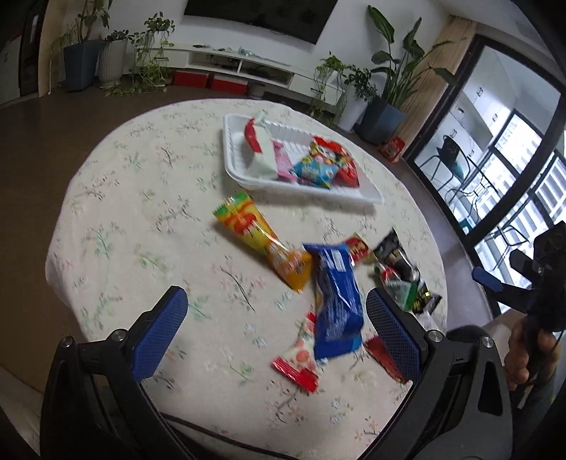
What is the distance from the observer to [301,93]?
1.816 meters

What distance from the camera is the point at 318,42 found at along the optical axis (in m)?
1.575

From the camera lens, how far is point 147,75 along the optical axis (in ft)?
4.279

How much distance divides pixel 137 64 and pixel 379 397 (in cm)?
228.8

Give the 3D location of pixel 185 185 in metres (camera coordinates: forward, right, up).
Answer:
(0.262, -0.117, 0.054)

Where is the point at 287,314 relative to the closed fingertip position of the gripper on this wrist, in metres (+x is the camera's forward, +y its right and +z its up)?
(0.071, 0.011, -0.051)

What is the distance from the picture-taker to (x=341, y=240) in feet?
0.979

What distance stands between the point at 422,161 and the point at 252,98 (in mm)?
2257

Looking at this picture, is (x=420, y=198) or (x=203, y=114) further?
(x=420, y=198)

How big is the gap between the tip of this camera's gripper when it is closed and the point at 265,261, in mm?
104

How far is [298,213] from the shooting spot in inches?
11.80

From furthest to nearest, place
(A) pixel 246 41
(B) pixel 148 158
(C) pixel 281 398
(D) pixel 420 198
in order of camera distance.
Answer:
1. (D) pixel 420 198
2. (A) pixel 246 41
3. (B) pixel 148 158
4. (C) pixel 281 398

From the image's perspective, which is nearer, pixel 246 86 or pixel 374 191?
pixel 374 191

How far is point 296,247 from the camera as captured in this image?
0.262m

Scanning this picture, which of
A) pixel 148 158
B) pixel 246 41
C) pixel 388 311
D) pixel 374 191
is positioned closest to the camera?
pixel 388 311

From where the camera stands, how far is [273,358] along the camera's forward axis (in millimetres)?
168

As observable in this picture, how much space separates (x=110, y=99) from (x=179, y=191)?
72.19 inches

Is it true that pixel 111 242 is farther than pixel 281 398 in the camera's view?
Yes

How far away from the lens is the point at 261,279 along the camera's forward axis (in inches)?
8.61

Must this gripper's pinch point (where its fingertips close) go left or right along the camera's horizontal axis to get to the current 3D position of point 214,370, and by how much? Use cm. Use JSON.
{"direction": "left", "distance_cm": 5.0}

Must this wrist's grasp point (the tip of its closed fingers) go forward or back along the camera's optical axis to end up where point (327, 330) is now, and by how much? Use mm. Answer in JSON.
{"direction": "forward", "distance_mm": 49}

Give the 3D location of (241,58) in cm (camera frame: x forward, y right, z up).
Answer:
(146.7, -30.5, 147.4)

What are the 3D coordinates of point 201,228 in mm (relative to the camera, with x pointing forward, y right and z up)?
(232, -82, -1)

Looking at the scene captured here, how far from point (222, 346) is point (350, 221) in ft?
0.861

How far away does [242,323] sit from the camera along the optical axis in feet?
0.597

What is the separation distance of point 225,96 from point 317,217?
1.881 metres

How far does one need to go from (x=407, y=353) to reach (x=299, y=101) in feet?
7.989
